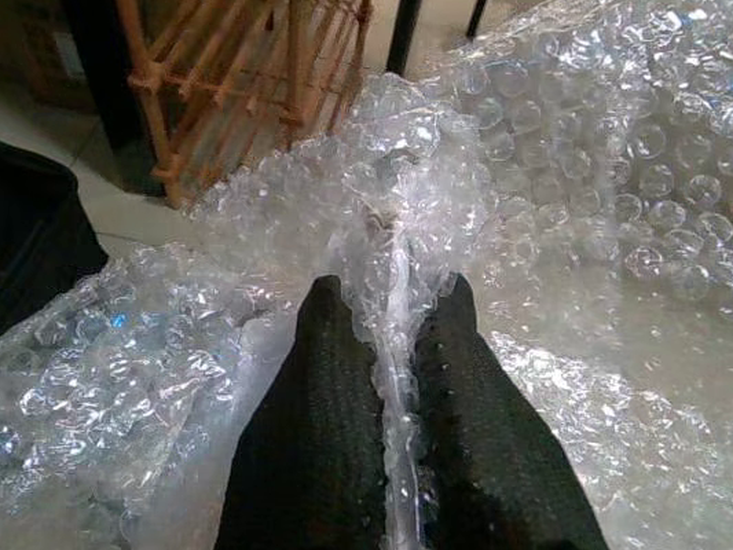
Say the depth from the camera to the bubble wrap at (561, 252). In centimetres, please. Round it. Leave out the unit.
13
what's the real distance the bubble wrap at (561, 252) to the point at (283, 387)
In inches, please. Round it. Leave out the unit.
3
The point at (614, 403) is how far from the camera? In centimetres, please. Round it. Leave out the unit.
12
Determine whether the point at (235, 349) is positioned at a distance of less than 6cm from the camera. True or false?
false
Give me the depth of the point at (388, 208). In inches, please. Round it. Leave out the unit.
3
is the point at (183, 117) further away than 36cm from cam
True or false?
true
